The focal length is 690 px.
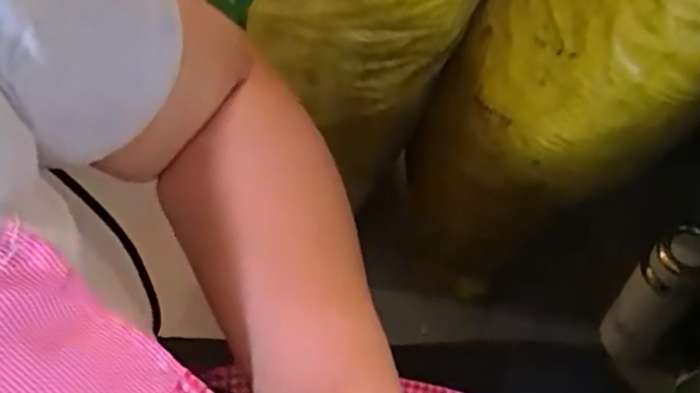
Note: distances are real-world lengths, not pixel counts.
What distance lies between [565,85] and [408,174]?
1.089 feet

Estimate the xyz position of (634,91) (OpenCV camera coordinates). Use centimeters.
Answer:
(26.1, -9.6, 61.7)

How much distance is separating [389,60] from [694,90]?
0.996 feet

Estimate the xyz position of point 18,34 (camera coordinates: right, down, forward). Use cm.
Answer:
(-9.8, -4.8, 22.3)

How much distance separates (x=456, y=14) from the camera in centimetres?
69.1

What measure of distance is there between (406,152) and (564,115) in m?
0.329

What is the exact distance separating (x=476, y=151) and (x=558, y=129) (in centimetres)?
13.1

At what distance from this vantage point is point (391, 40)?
705mm

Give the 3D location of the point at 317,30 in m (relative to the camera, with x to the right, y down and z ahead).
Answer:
(-0.029, -0.163, 0.703)

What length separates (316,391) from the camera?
267 millimetres

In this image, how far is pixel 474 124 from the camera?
785 millimetres

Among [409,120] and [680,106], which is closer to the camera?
[680,106]

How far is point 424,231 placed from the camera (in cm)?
95.3

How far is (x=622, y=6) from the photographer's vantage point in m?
0.585

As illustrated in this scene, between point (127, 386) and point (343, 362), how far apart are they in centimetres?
8.0

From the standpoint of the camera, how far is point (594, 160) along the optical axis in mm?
714

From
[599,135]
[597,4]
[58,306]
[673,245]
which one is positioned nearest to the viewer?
[58,306]

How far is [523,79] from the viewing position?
28.79 inches

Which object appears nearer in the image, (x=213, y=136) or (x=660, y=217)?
(x=213, y=136)

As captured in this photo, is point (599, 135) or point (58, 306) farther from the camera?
point (599, 135)

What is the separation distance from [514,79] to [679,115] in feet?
0.596

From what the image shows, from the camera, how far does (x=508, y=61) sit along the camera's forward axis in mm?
749

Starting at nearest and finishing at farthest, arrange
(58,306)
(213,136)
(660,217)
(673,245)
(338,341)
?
(58,306) → (338,341) → (213,136) → (673,245) → (660,217)
